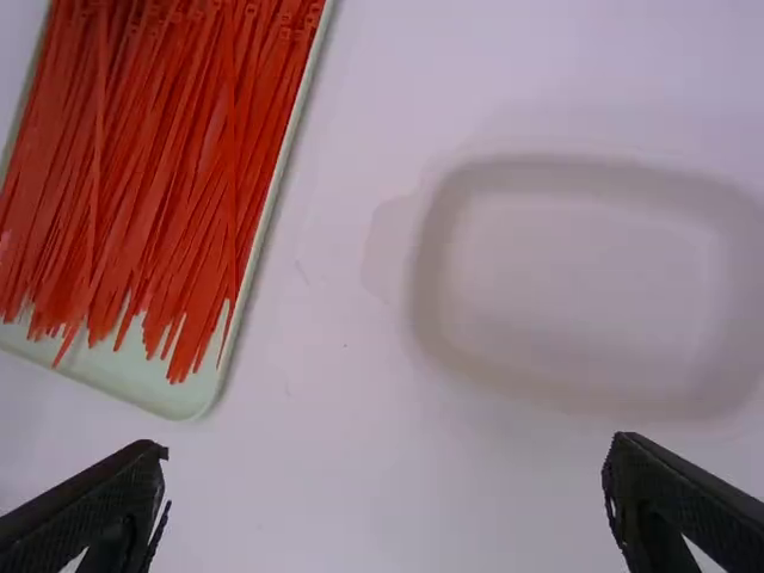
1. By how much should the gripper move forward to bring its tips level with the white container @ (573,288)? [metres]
0.181 metres
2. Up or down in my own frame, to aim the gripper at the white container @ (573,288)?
down
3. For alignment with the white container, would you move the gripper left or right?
right
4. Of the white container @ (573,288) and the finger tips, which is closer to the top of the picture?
the white container @ (573,288)
